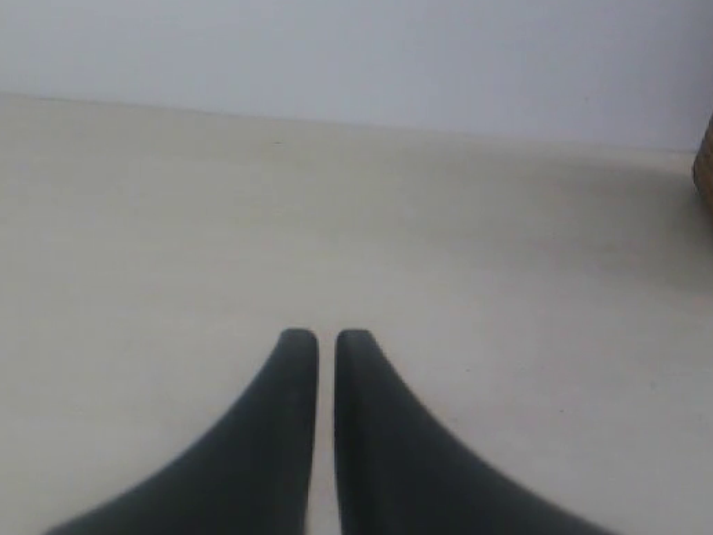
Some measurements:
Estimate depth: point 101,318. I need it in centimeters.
Close to 41.8 centimeters.
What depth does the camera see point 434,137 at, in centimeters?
Depth: 67.4 centimeters.
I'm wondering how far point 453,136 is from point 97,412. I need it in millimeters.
448 millimeters or so.
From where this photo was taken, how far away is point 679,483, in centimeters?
About 35.2 centimeters.
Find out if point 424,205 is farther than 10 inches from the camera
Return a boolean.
true
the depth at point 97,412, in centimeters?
Roughly 35.8 centimeters from the viewpoint.
